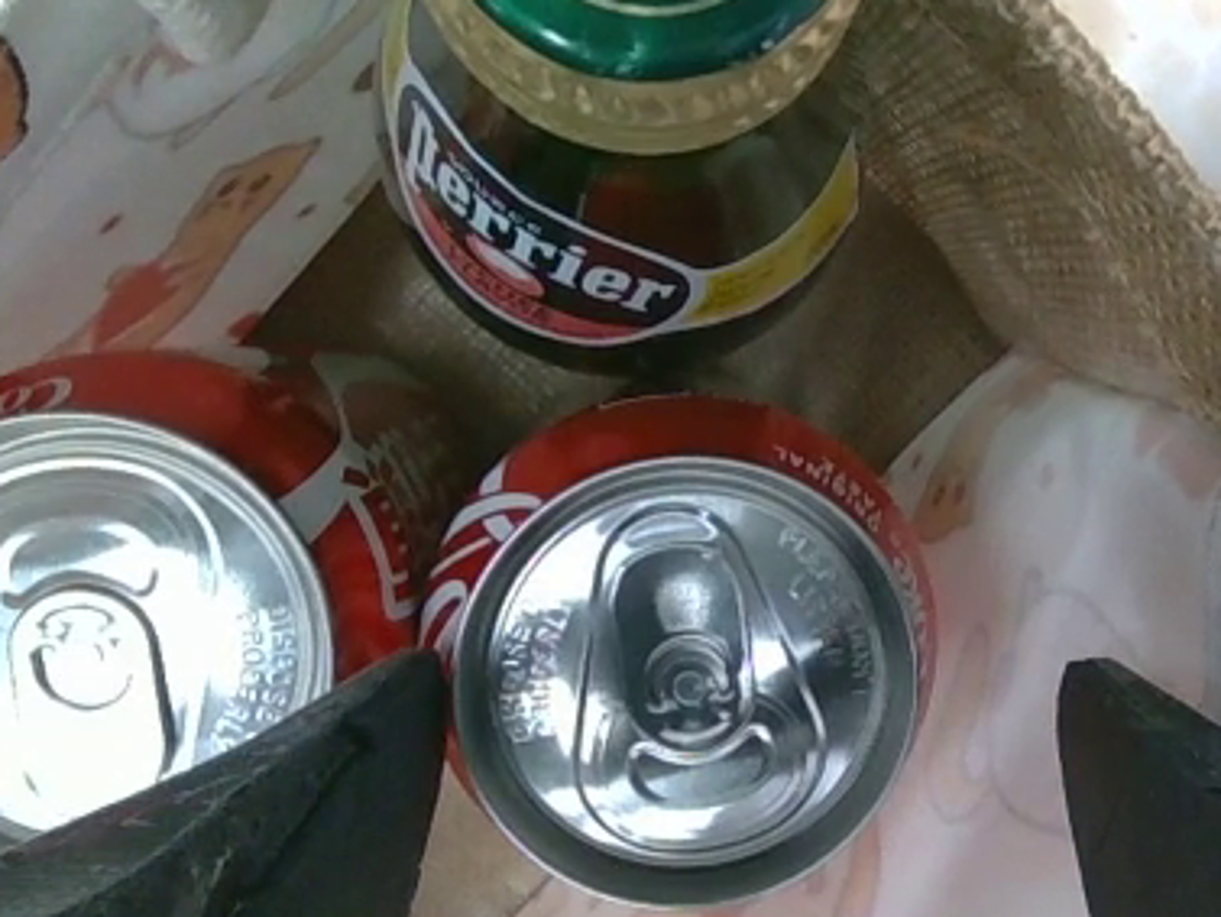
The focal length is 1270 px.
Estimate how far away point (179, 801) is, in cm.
9.7
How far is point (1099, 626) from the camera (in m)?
0.161
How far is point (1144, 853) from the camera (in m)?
0.114
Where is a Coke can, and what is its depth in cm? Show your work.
Position in the image: (675, 620)
Edges: (624, 404), (746, 894)
Span in pixels = sqrt((746 - 624)^2 + (894 - 404)^2) = 505 px
True span: about 6.0 cm
Distance = focal length * true span / span in pixels = 1270 * 6.0 / 505 = 15.1 cm
